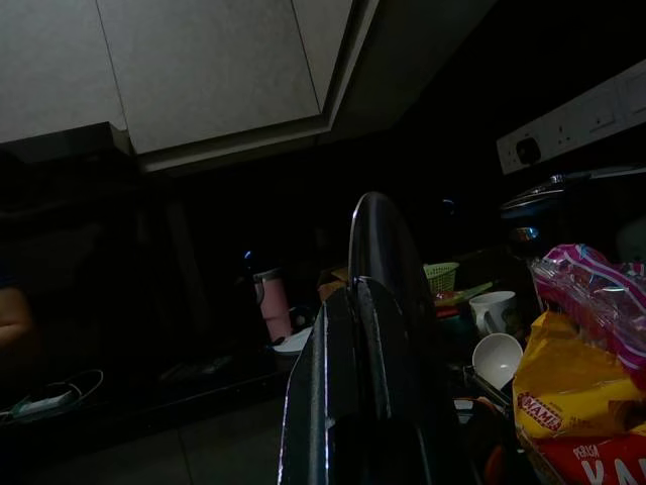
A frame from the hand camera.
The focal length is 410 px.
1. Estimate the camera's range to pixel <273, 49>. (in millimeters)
The camera is 1004 mm from pixel <273, 49>.
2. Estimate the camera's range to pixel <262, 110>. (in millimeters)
The camera is 1002 mm from pixel <262, 110>.
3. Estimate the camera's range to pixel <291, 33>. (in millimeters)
The camera is 1010 mm from pixel <291, 33>.
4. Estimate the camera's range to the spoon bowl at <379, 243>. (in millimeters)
The camera is 125 mm from the spoon bowl at <379, 243>.
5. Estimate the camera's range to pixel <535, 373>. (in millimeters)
The camera is 317 mm from pixel <535, 373>.
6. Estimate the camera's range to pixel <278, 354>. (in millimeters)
The camera is 989 mm from pixel <278, 354>.
